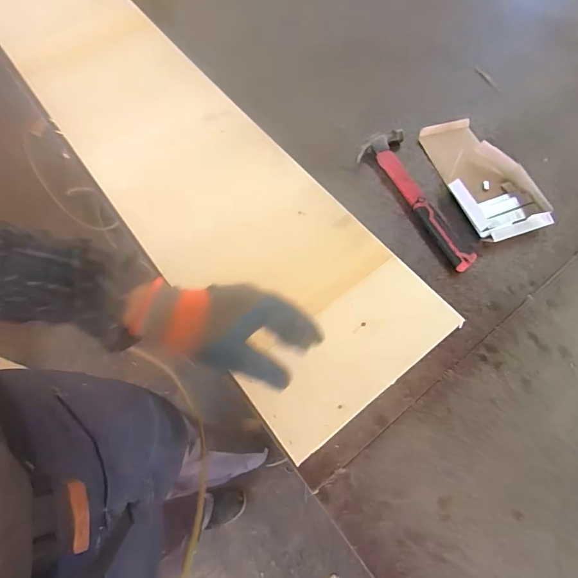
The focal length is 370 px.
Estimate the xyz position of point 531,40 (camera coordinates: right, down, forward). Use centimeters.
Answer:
(68.6, -70.4, 105.9)

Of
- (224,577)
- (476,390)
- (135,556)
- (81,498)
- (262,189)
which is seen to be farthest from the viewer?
(224,577)

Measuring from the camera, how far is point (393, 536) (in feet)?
1.625

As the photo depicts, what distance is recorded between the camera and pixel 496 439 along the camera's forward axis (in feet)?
1.763

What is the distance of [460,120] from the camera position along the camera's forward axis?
777mm

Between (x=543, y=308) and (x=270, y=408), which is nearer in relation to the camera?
(x=270, y=408)

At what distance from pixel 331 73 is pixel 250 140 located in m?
0.726

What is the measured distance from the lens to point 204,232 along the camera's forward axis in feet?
2.363

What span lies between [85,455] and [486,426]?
53.1cm

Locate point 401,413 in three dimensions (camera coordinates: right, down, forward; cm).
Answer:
(16.8, 18.6, 55.7)

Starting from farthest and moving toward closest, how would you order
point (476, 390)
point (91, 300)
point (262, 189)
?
point (262, 189), point (476, 390), point (91, 300)

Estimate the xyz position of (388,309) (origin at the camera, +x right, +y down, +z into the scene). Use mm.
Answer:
(157, 32, 588)

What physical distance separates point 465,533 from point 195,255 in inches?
23.61

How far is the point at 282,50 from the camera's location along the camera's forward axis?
1.262m

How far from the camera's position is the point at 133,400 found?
595 mm

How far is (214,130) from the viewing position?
77.7cm

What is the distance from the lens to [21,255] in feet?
1.074

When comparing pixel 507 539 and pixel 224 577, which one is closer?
pixel 507 539

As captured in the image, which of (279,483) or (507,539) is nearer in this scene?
(507,539)

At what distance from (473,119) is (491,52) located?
520 mm

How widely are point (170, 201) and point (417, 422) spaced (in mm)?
599

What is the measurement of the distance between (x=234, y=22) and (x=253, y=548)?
5.332ft

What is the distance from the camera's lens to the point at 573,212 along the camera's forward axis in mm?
706
